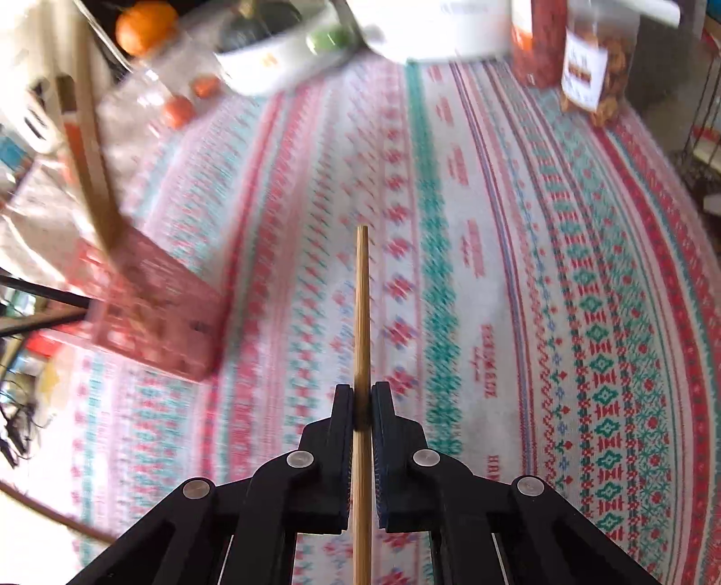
[request] The point at <164, 438>: more than 10 cm from the lens or not? Write 1 for yes and 0 for no.
[reply] 1
[request] is the basket @ <153, 315> further away than 30 cm from cam
Write 1 for yes and 0 for no.
[reply] 0
[request] the depth at the point at <645, 273>? Tell me briefly.
[reply] Looks like 16.1 cm.
